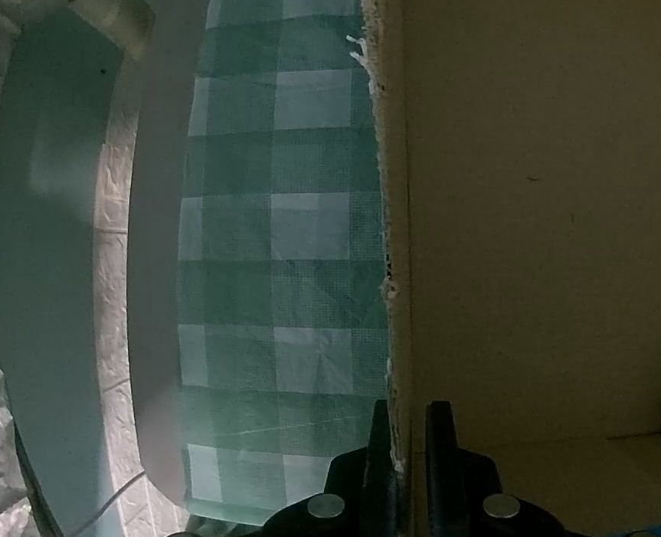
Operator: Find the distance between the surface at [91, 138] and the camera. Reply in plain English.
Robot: Roughly 49.0 cm from the viewpoint.
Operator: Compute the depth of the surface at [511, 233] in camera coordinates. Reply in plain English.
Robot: Approximately 18.9 cm.
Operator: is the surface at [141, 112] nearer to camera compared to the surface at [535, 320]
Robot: No
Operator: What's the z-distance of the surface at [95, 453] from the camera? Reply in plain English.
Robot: That's 51.7 cm.
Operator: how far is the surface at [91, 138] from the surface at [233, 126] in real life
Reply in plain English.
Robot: Close to 37.6 cm.
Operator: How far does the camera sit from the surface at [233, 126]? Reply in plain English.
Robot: The camera is 21.2 cm from the surface at [233, 126].
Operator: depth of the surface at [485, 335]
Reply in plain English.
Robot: The surface at [485, 335] sits about 19.1 cm away.
